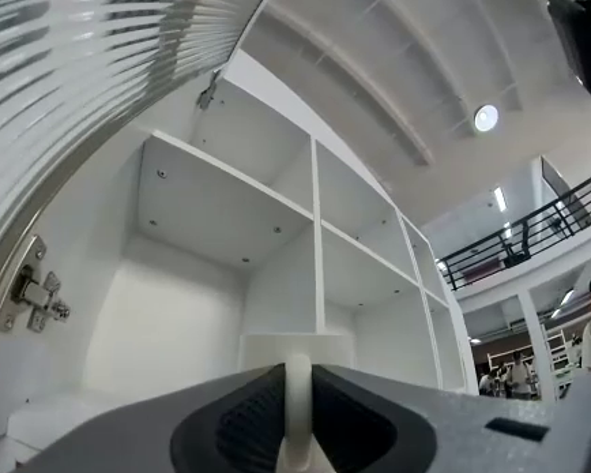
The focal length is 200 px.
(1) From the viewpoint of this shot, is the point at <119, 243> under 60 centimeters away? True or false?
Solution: True.
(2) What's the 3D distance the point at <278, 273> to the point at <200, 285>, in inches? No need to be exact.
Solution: 7 inches.
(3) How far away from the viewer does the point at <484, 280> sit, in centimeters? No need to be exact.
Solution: 292 centimeters.
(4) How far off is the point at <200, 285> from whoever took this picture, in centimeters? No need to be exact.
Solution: 39 centimeters.
